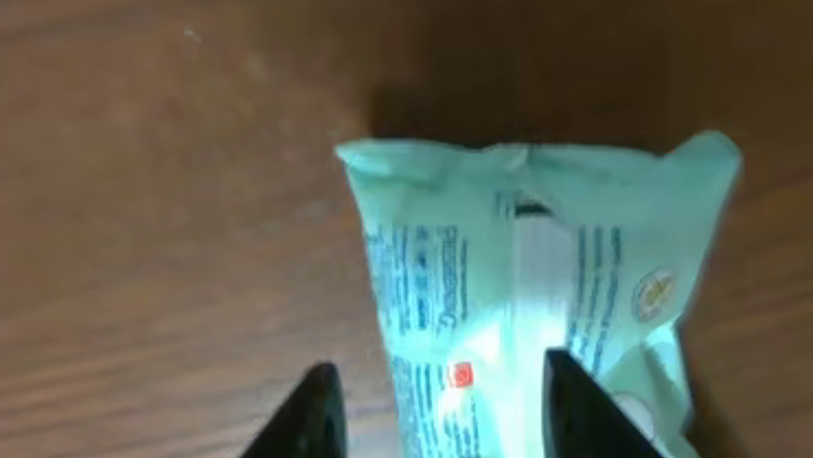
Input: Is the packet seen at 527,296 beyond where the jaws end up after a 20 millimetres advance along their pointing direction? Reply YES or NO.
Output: YES
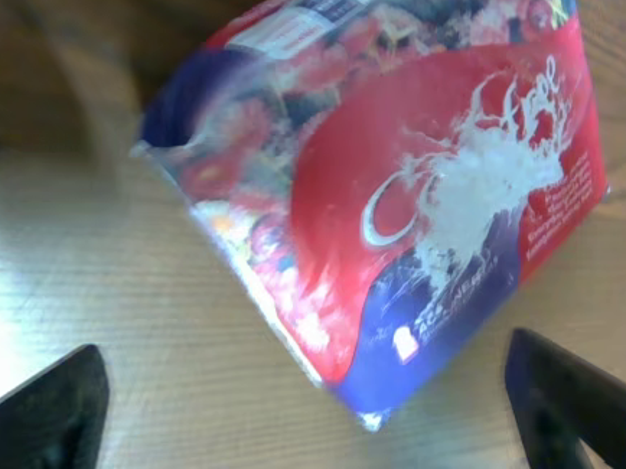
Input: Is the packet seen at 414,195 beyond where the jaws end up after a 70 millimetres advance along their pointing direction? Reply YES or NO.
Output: NO
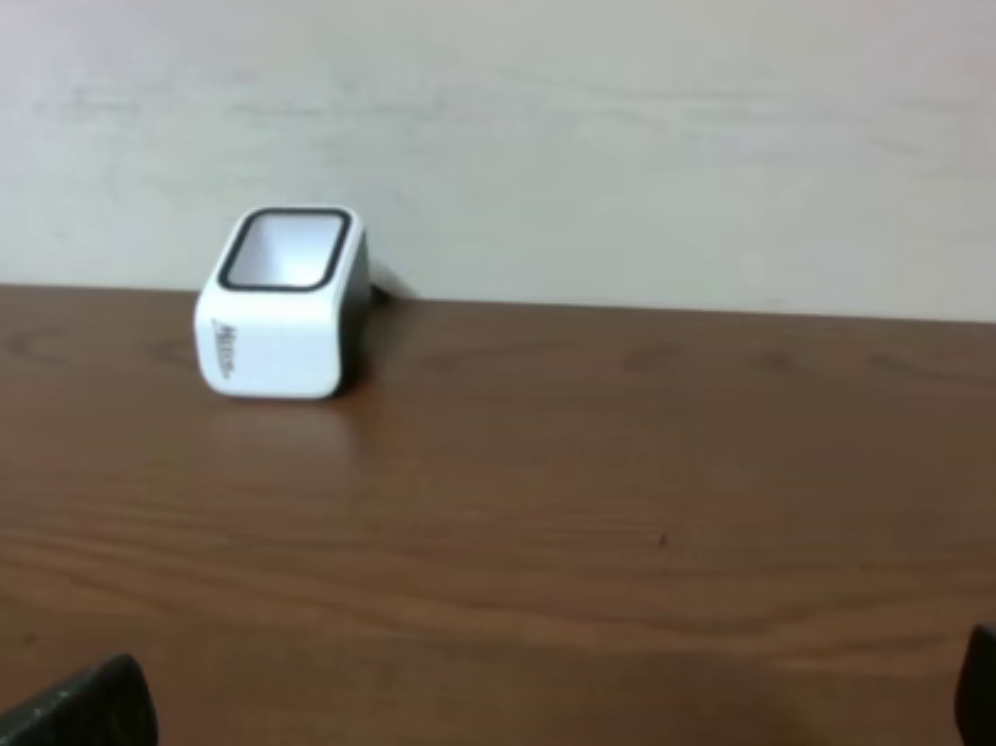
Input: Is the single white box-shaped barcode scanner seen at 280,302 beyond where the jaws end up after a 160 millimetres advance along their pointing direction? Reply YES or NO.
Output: YES
